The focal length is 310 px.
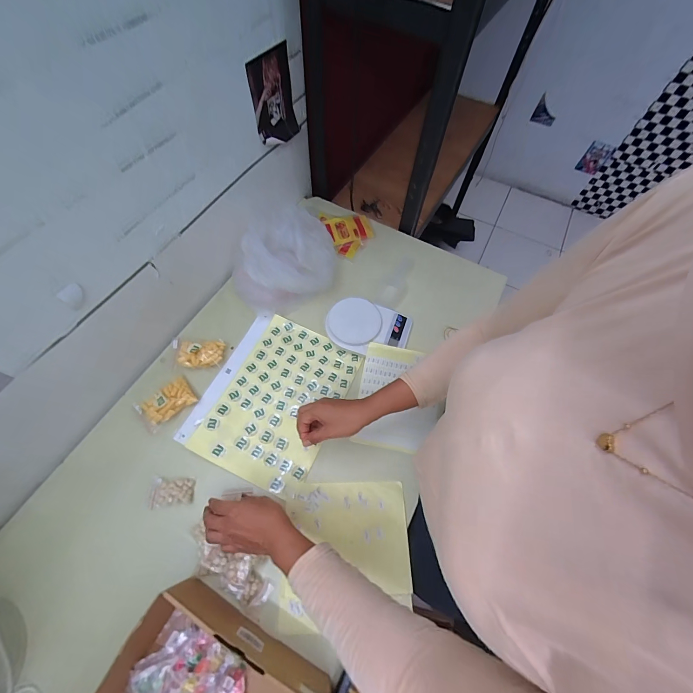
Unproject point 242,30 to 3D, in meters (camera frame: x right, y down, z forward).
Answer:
(-0.164, -0.499, 0.490)

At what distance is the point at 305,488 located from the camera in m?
0.56

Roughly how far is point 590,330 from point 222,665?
62.0 centimetres

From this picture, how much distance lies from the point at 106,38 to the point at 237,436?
0.58 meters

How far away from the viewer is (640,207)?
222 mm

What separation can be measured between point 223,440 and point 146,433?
0.469ft

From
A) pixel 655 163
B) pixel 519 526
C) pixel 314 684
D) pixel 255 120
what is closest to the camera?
pixel 519 526

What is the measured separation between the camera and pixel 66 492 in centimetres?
52.8

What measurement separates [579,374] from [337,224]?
0.75 metres

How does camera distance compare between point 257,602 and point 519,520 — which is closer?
point 519,520

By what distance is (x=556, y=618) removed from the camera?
0.17m

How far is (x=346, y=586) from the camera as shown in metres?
0.35

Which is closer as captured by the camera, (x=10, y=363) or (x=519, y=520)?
(x=519, y=520)

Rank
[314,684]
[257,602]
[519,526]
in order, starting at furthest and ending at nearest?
[257,602] → [314,684] → [519,526]

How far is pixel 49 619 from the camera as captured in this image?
0.47m

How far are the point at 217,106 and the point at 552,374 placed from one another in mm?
632

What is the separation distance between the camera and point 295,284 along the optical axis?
65.7cm

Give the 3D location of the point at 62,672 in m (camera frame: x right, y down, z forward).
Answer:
(-0.411, 0.472, 0.450)

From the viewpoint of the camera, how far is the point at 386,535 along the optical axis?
21.10 inches

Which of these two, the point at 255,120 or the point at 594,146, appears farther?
the point at 594,146

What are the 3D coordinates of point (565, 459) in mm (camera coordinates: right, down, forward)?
(140, 72, 198)

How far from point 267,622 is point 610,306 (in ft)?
2.01

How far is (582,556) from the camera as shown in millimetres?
167
